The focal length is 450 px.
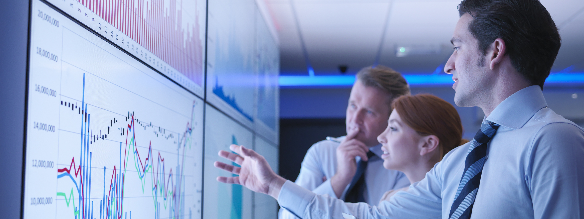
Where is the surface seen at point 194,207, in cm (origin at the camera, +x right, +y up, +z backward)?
(-34, -34, -159)

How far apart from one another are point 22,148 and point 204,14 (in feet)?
3.60

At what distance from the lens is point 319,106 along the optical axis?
19.4 feet

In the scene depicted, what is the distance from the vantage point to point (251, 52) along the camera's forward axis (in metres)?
2.70

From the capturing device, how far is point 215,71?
1870 millimetres

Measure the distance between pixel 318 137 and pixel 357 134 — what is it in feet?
12.5

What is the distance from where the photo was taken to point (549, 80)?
17.9ft

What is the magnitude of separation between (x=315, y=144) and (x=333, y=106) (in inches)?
143

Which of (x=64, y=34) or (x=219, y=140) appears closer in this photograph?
(x=64, y=34)

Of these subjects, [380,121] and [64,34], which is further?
[380,121]

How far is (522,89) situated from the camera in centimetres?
109

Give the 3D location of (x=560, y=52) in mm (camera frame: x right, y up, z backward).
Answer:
(2409, 513, -3987)

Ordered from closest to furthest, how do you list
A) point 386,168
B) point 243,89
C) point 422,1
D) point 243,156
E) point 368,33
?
point 243,156 → point 386,168 → point 243,89 → point 422,1 → point 368,33

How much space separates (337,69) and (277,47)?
140 cm

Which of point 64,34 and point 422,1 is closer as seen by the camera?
point 64,34

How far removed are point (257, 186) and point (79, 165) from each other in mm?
684

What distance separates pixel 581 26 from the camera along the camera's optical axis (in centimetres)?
345

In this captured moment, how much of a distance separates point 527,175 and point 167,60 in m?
1.01

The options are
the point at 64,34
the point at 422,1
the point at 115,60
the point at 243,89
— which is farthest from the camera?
the point at 422,1

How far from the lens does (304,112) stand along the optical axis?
590cm

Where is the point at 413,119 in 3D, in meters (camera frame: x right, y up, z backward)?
(0.46, -0.04, -1.71)

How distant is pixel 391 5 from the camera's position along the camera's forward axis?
3.17m

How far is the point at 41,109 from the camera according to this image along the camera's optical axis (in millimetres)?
755
